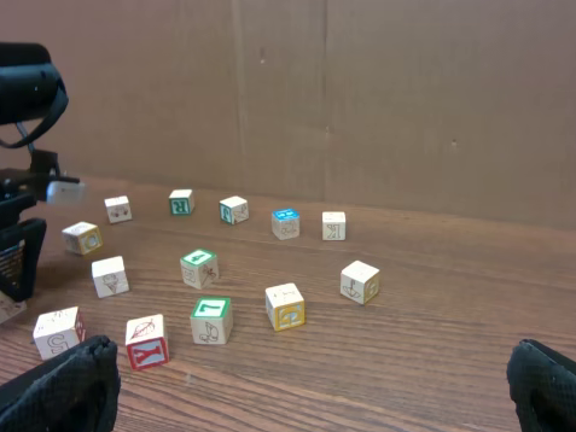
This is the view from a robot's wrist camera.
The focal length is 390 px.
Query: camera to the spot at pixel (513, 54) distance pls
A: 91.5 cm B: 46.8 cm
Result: B
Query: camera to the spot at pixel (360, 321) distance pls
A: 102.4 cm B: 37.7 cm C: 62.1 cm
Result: B
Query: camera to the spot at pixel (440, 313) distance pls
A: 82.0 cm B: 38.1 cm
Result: B
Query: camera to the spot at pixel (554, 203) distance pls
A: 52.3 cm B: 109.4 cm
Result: A
